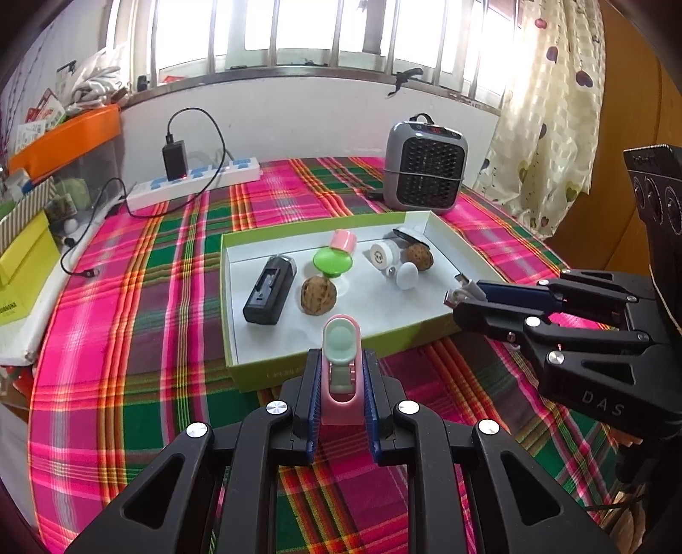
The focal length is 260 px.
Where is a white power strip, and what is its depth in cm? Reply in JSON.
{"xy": [150, 193], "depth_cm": 33.8}
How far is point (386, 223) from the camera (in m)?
0.286
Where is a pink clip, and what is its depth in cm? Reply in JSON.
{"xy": [339, 408], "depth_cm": 9.5}
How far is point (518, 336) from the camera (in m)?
0.102
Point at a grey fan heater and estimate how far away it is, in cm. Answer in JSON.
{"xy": [425, 154], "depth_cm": 29.7}
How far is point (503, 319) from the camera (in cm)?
11.3
